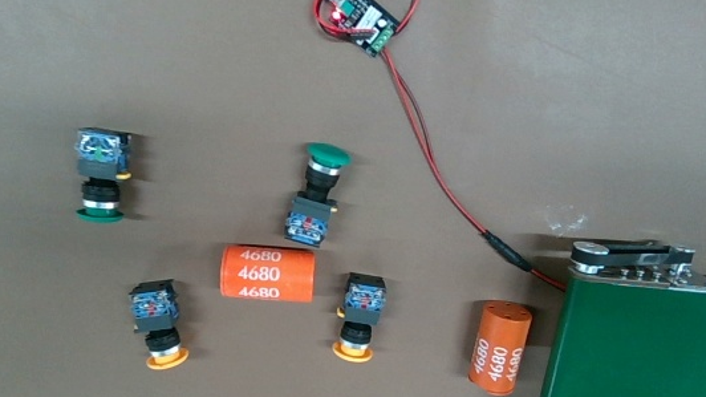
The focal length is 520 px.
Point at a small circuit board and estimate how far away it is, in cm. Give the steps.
Location: (362, 13)
Edge pixels: (340, 0), (387, 41)
Size in the image = √((387 - 340)² + (41 - 0)²) = 62 px
Actual size ≈ 5.0 cm
Depth = focal length · actual size / size in the image = 520 · 5.0 / 62 = 41.9 cm
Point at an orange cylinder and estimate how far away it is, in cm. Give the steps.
Location: (259, 272)
Edge pixels: (220, 270), (313, 276)
Size in the image = √((313 - 220)² + (276 - 270)²) = 93 px
Actual size ≈ 8.0 cm
Depth = focal length · actual size / size in the image = 520 · 8.0 / 93 = 44.7 cm
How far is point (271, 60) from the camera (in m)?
0.43
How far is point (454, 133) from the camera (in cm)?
45.6
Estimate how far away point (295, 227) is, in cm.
45.1
